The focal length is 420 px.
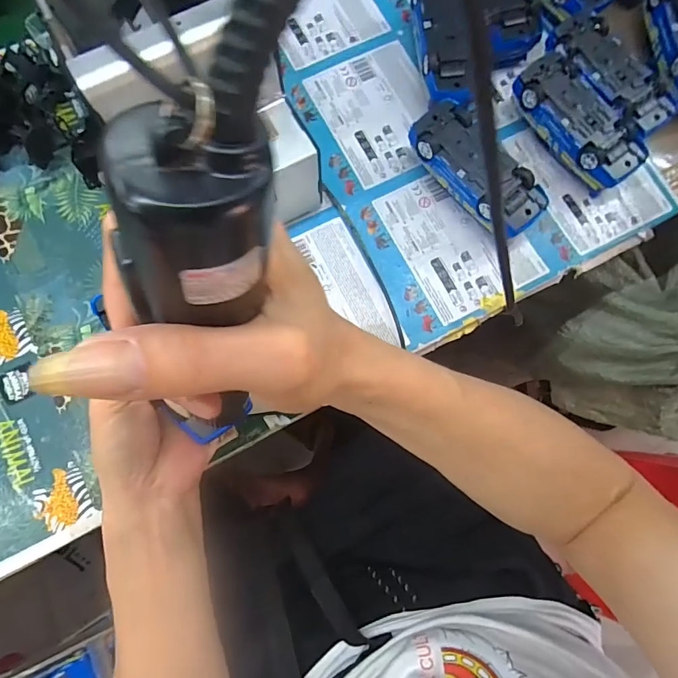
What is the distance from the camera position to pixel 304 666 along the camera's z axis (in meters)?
0.416

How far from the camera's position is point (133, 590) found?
0.897ft

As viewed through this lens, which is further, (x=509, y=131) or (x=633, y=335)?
(x=633, y=335)

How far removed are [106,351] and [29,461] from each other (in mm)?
307

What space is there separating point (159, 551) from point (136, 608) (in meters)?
0.038

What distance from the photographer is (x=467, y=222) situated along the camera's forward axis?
0.386 meters

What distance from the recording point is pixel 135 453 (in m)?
0.266

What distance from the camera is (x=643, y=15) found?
426 millimetres

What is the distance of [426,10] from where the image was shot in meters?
0.387

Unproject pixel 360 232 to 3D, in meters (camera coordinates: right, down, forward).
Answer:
(0.019, -0.096, 0.383)

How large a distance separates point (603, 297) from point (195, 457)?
0.560 m

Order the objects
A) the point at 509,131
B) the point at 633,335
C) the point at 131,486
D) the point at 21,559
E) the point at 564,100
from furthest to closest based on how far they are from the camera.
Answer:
the point at 633,335
the point at 509,131
the point at 564,100
the point at 21,559
the point at 131,486

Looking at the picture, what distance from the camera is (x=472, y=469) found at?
268mm

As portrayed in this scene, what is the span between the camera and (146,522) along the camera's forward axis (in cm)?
27.3

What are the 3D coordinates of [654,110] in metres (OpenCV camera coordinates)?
(0.284, -0.205, 0.380)

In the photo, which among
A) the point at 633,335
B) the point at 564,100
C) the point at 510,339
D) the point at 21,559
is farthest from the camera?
the point at 510,339

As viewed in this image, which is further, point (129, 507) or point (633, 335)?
point (633, 335)

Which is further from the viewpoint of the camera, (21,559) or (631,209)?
(631,209)

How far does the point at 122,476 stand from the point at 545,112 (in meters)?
0.442

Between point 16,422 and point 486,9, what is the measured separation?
0.548 metres

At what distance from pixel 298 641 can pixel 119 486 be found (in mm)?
285

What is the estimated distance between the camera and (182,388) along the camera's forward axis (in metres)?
0.116

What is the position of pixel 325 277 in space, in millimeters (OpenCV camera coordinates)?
(-12, -55, 375)
